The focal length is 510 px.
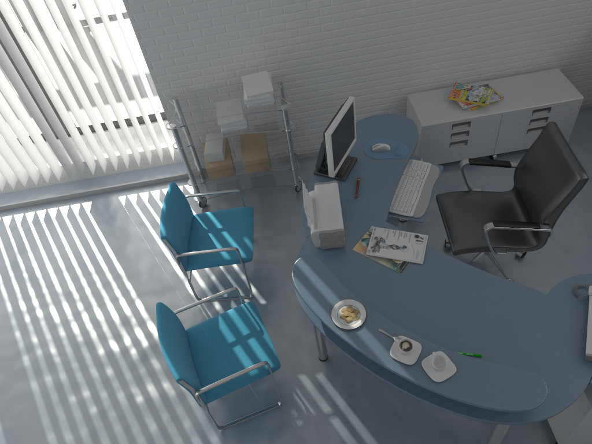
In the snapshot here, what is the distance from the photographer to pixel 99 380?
3.29 metres

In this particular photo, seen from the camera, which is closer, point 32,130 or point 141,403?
point 141,403

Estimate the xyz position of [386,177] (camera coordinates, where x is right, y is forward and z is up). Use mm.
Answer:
(552, 3128, 270)

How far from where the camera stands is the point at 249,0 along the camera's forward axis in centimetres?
346

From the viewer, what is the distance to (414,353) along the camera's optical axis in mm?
2188

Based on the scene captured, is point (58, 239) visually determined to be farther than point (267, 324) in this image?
Yes

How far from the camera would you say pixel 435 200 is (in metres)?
3.97

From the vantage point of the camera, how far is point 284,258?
3.77 meters

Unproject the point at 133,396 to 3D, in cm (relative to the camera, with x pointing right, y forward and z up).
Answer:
(-101, 319, -109)

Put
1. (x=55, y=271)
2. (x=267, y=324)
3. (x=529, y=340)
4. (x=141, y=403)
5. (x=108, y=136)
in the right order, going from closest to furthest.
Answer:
(x=529, y=340) → (x=141, y=403) → (x=267, y=324) → (x=55, y=271) → (x=108, y=136)

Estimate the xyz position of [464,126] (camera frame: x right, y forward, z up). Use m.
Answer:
(1.29, 3.91, 0.73)

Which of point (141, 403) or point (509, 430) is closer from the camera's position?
point (509, 430)

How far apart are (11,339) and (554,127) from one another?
379 centimetres

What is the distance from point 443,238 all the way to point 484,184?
0.65 m

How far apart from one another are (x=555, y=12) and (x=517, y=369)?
2.93 meters

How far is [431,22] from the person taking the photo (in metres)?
3.74

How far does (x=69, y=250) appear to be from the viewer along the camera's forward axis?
4.09m

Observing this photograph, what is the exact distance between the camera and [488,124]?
391cm

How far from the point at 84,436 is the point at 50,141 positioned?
2.33 metres

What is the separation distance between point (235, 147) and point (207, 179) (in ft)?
1.32

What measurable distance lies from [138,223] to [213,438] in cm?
193

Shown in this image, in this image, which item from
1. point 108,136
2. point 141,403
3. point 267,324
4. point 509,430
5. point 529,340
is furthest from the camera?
point 108,136

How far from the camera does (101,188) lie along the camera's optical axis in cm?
446
